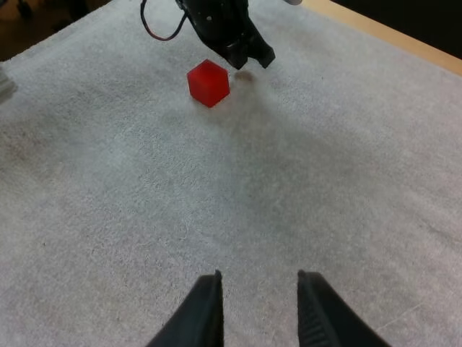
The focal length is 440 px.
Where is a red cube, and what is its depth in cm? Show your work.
Position in the image: (207, 79)
Opposite edges: (196, 66), (221, 99)
Apparent size = √((221 - 196)² + (99 - 66)²) = 41 px
Real size ≈ 5.3 cm
Distance = focal length · real size / apparent size = 440 · 5.3 / 41 = 56.9 cm
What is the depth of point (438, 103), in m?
0.57
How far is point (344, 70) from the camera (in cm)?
61.7
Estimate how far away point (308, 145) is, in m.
0.54
